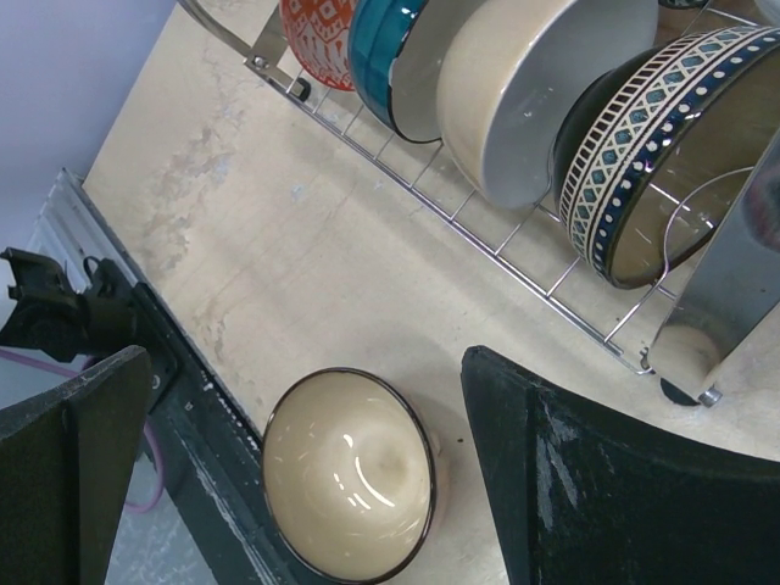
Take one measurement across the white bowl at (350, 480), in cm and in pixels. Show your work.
Real size ≈ 12.1 cm
Opposite edges: (285, 540), (413, 411)
Size in pixels = √((413 - 285)² + (540 - 411)²) = 182 px
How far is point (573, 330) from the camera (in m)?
0.320
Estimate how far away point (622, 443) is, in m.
0.079
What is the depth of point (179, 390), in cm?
52.0
